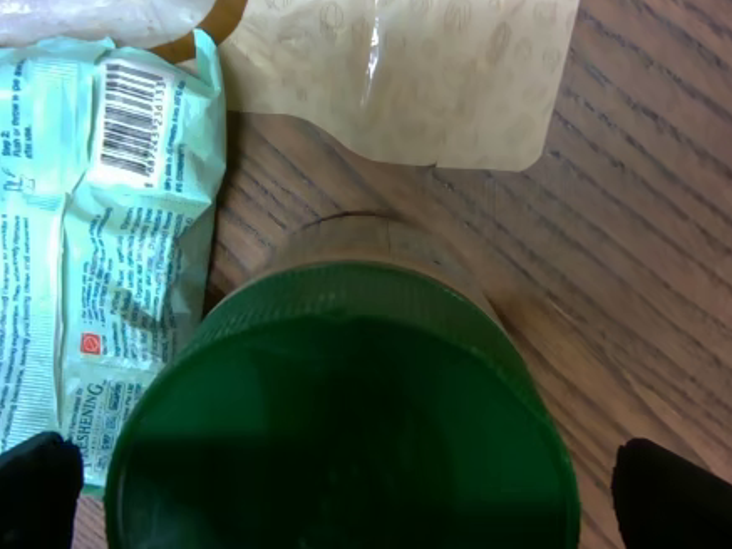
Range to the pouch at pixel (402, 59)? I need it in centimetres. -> Approx. 12.1cm.
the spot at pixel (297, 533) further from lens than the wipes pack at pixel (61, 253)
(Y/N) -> N.
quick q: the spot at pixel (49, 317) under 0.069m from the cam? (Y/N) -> N.
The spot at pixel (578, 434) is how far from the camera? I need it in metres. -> Approx. 0.161m.
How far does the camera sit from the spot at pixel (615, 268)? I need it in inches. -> Approx. 5.9in.
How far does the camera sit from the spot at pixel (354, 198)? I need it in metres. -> Approx. 0.147m.
